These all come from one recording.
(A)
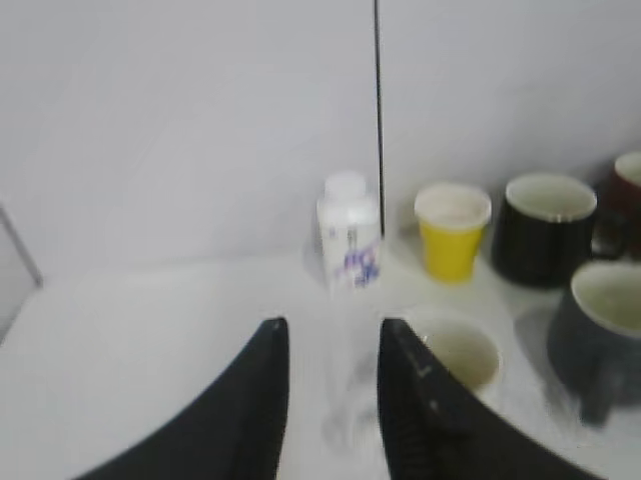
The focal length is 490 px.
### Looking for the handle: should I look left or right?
right

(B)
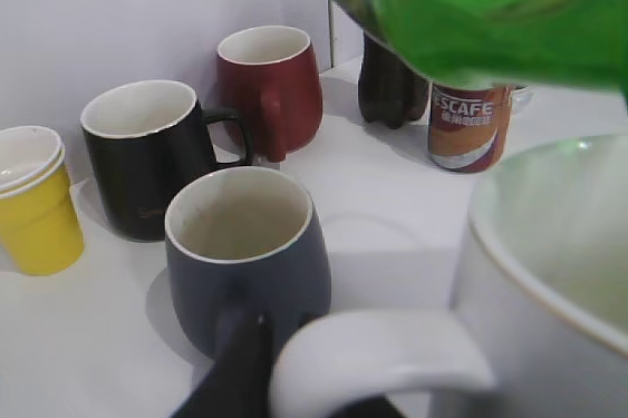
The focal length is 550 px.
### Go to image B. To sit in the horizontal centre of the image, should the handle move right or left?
right

